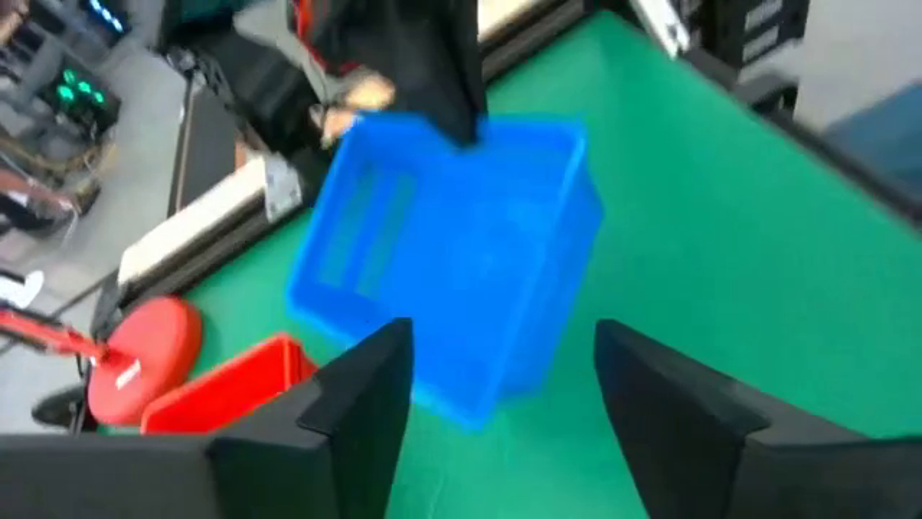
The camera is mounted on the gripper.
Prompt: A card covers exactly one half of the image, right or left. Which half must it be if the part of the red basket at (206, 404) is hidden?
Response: left

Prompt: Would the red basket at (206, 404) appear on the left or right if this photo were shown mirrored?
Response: right

